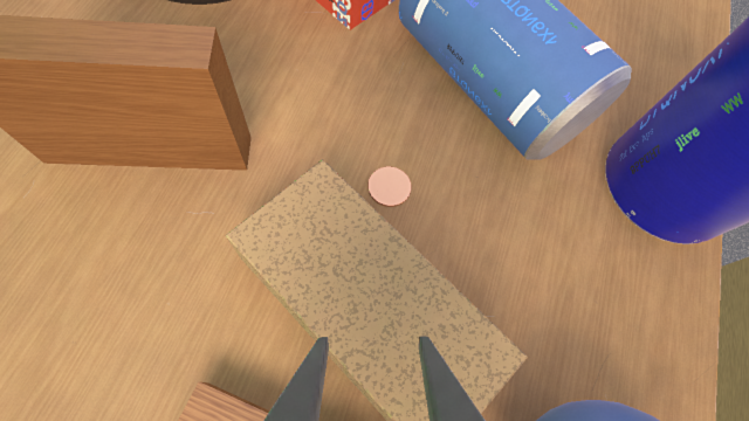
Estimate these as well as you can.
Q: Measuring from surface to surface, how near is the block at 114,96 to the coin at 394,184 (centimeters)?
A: 6.7
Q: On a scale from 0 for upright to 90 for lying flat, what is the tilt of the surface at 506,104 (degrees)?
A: 11
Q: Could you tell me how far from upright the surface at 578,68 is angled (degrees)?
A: 74
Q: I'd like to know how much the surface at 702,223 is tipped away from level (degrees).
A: 90
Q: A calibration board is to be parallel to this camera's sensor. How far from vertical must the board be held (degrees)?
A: 66
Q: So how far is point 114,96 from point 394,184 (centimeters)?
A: 13.9
